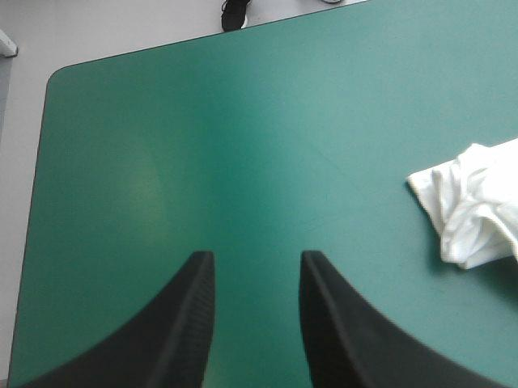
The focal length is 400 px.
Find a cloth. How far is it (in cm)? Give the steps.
Location: (468, 193)
Edge pixels: (461, 153), (485, 262)
Size in pixels = √((485 − 461)² + (262 − 153)²) = 112 px
True size ≈ 12.6 cm
Distance from the camera = focal length × true size / size in pixels = 400 × 12.6 / 112 = 45.0 cm
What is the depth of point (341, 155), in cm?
49.6
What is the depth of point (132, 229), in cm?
49.5
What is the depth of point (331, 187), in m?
0.48
